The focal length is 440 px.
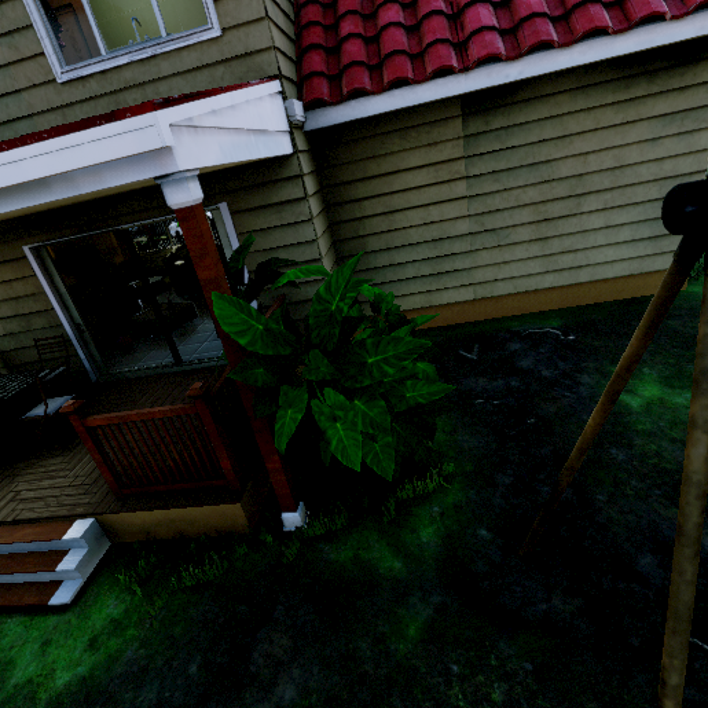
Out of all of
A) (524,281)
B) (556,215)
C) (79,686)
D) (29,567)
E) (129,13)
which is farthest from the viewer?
(129,13)

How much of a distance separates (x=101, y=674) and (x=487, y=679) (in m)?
2.55

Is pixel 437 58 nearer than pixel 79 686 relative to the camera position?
No

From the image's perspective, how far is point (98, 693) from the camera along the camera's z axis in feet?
8.92

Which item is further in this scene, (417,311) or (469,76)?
(417,311)

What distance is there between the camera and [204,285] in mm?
2869

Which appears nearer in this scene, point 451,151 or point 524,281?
point 451,151

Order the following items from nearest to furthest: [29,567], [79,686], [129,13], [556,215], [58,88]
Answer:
[79,686] → [29,567] → [58,88] → [556,215] → [129,13]

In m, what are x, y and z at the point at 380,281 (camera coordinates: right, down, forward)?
(0.40, -1.10, 6.91)

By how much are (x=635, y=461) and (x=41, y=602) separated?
5109mm

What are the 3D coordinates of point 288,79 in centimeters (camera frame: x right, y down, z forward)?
(-77, -315, 528)

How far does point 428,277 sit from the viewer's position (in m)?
6.84

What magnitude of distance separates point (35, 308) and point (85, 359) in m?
0.97

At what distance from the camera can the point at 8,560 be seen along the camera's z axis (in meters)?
3.77

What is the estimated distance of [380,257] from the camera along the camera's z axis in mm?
6770

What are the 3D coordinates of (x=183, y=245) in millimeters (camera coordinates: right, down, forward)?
(-5133, -3207, 13325)

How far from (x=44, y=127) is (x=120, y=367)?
3.49 metres

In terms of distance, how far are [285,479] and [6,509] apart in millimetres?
2973

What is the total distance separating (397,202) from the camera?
6421 mm

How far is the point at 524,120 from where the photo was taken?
588cm

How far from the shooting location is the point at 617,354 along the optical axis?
5.36 meters

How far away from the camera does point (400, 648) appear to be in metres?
2.66

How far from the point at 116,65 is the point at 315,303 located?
4520 mm
